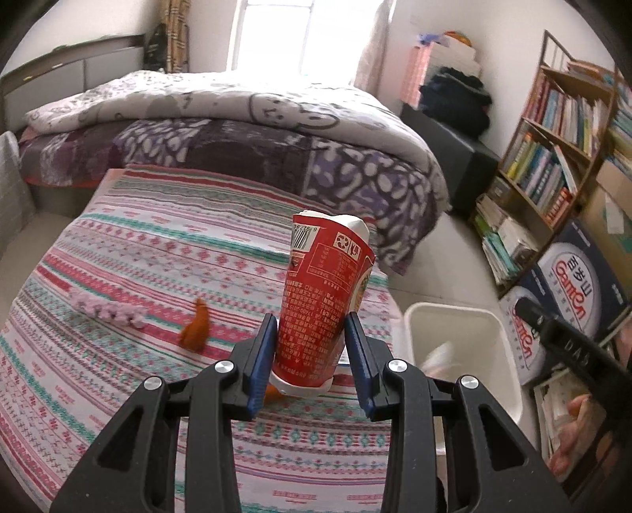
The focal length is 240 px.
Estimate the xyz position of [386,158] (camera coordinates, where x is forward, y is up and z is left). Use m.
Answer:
(0.466, 0.219, -0.158)

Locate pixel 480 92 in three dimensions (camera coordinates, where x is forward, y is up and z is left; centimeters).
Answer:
(106.7, 118.0, -118.3)

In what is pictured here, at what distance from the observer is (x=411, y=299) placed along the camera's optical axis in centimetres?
69.2

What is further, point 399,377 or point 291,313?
point 291,313

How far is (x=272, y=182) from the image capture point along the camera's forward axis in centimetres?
45.8

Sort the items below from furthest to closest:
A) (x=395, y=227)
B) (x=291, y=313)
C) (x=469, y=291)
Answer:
(x=469, y=291) → (x=395, y=227) → (x=291, y=313)

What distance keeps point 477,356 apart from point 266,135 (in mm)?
611

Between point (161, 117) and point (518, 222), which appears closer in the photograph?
point (161, 117)

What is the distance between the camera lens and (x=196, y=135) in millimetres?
439

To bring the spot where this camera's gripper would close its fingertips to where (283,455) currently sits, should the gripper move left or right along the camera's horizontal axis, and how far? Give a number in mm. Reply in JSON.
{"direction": "left", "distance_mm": 26}

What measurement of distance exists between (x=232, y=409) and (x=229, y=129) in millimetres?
540

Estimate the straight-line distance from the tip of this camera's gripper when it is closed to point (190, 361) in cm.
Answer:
17.5

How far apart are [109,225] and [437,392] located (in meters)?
0.473

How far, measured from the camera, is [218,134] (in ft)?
1.443

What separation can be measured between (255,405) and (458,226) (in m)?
1.276

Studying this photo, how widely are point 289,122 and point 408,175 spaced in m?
0.279

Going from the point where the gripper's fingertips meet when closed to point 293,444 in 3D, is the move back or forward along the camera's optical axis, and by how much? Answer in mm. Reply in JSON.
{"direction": "forward", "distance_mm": 56}

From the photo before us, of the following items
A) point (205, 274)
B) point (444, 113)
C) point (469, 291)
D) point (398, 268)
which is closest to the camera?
point (205, 274)

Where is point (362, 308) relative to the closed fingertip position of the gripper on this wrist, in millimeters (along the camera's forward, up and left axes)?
(181, -27, -67)

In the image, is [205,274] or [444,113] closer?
[205,274]

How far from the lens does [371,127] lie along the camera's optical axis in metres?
0.466

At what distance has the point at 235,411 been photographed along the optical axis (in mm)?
61

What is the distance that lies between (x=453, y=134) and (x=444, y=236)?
60.4cm

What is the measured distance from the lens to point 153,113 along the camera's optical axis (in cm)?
47.0

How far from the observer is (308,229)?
120 mm

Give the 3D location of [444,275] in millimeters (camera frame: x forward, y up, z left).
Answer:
(799, -51, -491)

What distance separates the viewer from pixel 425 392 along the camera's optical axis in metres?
0.060
